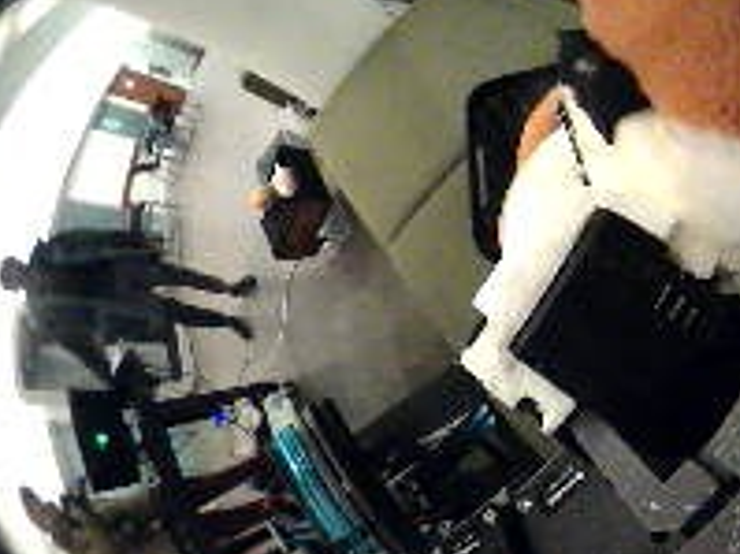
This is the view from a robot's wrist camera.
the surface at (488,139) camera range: 41.2 cm
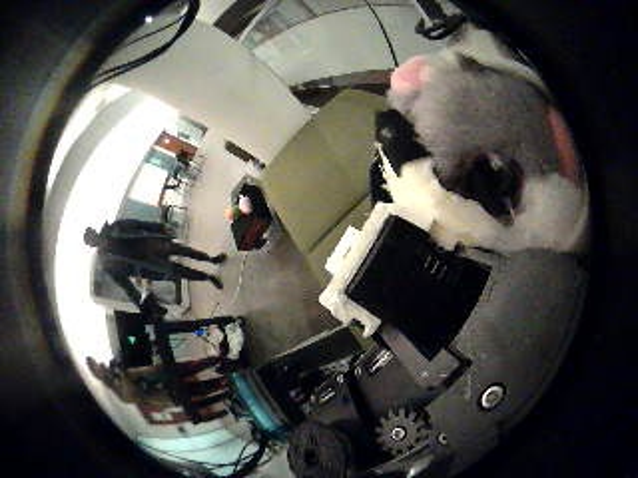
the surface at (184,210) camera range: 389.5 cm
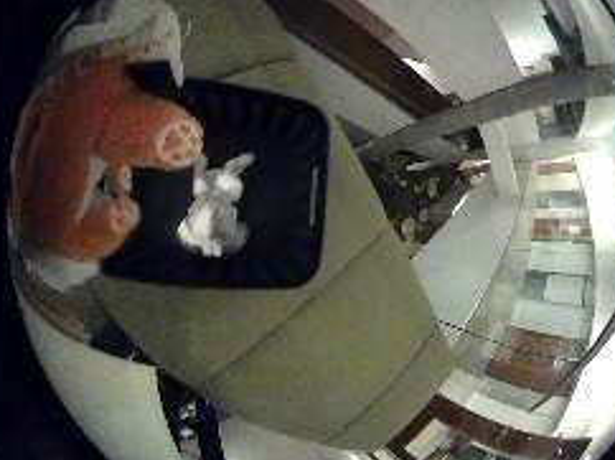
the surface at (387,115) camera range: 386.5 cm
